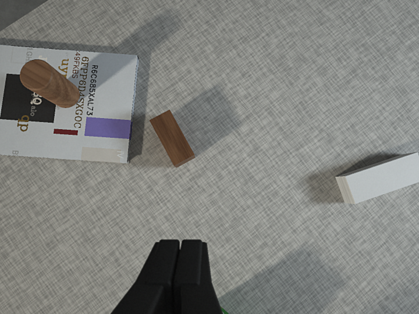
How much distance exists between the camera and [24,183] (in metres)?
0.342

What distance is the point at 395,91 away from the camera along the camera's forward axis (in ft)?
1.214

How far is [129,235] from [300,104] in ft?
0.885

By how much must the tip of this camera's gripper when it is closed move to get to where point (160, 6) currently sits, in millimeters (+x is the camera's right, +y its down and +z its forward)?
(-52, -243, 254)

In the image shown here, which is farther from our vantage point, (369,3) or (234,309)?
(369,3)

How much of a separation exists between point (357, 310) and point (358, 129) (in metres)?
0.223

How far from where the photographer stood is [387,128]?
36.4 centimetres

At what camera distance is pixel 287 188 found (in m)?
0.352

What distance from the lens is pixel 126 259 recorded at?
0.336 metres

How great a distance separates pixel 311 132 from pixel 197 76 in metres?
0.163

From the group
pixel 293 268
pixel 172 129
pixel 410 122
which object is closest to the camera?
pixel 172 129

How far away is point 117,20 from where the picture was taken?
36.8 centimetres

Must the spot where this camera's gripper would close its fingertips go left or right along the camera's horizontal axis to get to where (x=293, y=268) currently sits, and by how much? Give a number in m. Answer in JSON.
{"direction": "right", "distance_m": 0.114}

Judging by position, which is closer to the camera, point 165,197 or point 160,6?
point 165,197

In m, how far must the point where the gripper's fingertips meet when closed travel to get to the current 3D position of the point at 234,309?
0.260

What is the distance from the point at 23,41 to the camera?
1.183ft

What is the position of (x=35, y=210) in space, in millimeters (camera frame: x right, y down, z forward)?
(-210, 65, 339)

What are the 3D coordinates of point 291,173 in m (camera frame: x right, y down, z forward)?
(0.104, 0.021, 0.354)

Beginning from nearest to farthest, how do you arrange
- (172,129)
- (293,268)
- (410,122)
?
(172,129)
(293,268)
(410,122)

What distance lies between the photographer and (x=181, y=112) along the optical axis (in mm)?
358

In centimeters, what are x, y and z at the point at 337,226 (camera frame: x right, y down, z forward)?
(15.9, 8.6, 34.9)

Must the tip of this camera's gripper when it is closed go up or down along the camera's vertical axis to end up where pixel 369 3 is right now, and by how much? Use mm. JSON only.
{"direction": "up", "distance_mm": 251}

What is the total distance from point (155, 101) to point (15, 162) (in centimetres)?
18.6

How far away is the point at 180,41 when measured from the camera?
1.206 feet

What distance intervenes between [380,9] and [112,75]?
36.8 cm

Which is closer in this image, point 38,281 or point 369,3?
point 38,281

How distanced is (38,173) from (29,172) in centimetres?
1.1
